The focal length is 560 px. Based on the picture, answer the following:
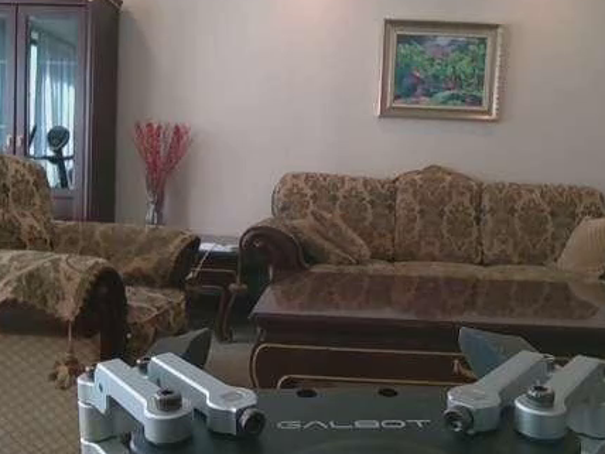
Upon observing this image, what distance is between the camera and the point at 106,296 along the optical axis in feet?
5.061

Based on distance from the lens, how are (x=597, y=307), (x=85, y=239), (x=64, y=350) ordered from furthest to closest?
(x=85, y=239) > (x=597, y=307) > (x=64, y=350)

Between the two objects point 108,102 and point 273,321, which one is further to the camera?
point 108,102

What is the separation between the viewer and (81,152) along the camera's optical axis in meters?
3.372

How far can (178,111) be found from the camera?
372.0 cm

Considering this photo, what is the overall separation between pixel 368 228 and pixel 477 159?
922mm

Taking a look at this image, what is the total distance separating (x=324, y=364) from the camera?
166.5 cm

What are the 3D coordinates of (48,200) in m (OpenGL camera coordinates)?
(-1.087, 0.115, -2.382)

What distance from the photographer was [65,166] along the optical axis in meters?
3.430

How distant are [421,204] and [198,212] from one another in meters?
1.476

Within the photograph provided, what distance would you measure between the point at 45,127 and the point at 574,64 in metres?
3.395

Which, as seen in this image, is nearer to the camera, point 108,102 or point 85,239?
point 85,239

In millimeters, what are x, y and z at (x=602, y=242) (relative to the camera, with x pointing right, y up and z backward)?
(1619, -84, -2974)

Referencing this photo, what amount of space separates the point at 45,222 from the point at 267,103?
1876mm

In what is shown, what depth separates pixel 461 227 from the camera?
337.6cm

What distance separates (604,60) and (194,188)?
9.286 feet

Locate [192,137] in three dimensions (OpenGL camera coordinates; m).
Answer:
(-0.734, 0.598, -3.729)

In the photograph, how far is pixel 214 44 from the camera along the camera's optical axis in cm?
367.7

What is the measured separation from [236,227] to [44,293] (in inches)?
92.53

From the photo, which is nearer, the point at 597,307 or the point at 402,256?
the point at 597,307

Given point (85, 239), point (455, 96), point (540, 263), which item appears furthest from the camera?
point (455, 96)

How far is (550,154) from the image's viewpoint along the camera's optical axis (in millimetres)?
3629

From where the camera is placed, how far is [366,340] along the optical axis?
5.396 feet
